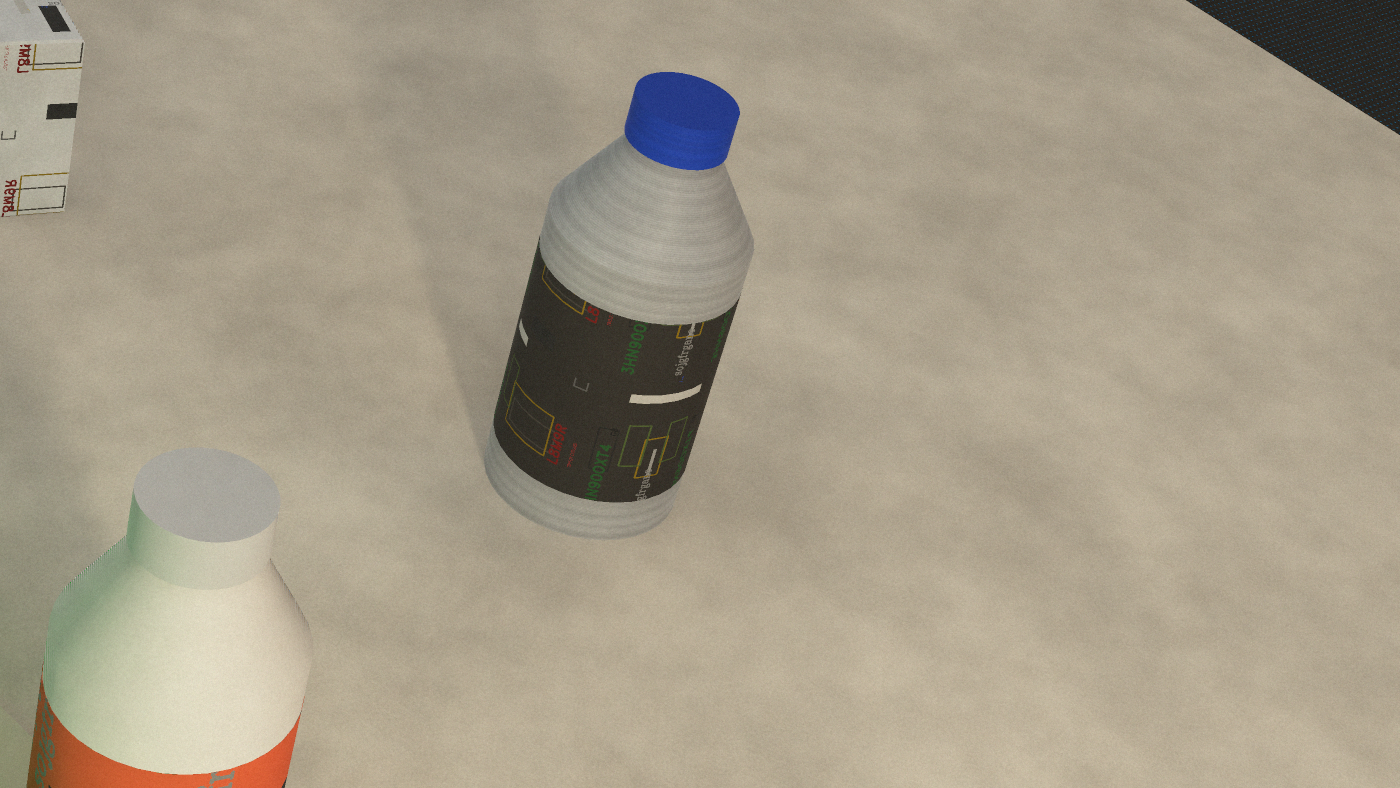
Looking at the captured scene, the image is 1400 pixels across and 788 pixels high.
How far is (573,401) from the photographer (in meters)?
0.73

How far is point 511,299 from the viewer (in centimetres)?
84.3

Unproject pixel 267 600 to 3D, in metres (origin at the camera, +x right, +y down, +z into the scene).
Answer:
(-0.091, 0.043, 0.531)

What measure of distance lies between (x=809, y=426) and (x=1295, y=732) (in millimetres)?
182

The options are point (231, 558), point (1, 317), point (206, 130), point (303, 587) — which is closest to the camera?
point (231, 558)

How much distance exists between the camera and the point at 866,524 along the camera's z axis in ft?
2.60

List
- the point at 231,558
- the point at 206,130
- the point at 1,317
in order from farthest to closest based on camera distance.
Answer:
the point at 206,130, the point at 1,317, the point at 231,558

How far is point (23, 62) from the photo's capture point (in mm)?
775

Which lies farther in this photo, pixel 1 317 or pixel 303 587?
pixel 1 317

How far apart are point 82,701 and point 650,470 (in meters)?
0.25

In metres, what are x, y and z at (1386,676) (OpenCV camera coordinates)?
(0.217, 0.089, 0.798)

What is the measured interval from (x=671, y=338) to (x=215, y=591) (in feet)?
0.72

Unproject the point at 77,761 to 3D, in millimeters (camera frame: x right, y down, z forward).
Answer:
(-132, 78, 533)

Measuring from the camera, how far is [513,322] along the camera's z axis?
0.83 m

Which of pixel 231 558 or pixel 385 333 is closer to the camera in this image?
pixel 231 558

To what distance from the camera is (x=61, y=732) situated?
0.53m

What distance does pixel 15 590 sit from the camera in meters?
0.68

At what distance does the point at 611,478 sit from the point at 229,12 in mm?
305

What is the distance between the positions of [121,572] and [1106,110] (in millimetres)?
631

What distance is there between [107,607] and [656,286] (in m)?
0.22

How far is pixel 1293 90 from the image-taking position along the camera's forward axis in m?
1.12

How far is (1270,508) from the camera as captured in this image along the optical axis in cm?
85.7

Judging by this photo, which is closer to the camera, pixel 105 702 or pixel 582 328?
pixel 105 702
